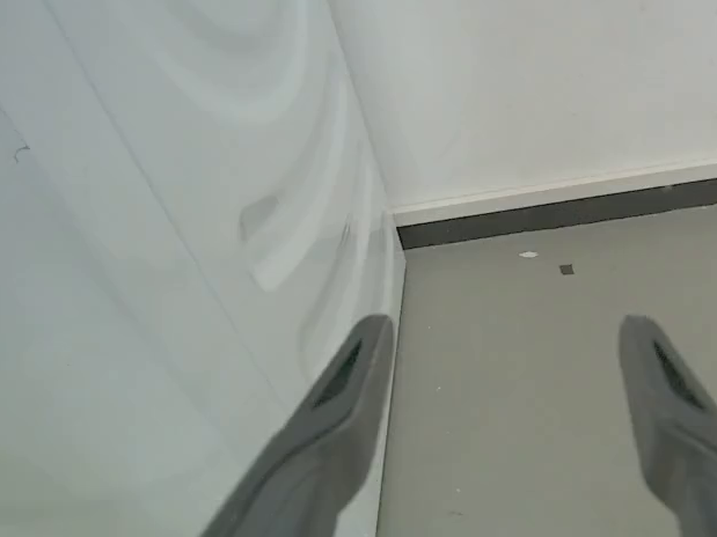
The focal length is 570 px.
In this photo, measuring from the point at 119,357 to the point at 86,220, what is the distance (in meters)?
0.069

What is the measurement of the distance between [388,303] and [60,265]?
46.9cm

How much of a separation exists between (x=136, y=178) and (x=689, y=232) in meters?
0.680

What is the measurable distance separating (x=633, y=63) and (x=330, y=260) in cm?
43.9

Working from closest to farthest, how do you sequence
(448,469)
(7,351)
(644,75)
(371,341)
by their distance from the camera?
(371,341), (7,351), (448,469), (644,75)

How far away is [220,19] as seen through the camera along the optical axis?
1.265ft

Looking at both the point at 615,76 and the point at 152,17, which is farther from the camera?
the point at 615,76

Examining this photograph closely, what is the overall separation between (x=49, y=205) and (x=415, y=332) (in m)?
0.525

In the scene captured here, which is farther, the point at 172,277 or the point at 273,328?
the point at 273,328

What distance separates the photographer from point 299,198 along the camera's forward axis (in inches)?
18.43

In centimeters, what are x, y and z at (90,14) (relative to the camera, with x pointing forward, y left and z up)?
(26.6, 10.7, 10.3)

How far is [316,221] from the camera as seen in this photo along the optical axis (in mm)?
497

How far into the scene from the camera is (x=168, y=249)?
11.34 inches

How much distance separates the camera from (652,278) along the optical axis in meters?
0.655

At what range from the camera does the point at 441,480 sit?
540 mm

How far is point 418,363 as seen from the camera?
671 millimetres

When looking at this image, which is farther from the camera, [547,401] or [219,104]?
[547,401]

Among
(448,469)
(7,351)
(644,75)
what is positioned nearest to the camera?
(7,351)

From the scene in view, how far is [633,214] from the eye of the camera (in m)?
0.752

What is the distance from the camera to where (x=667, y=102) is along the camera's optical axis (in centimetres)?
65.4

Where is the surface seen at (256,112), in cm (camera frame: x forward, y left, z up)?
(41.7, 6.6, 10.5)

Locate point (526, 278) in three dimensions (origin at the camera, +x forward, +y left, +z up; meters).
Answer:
(0.729, -0.218, -0.012)

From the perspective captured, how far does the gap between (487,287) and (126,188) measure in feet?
1.774
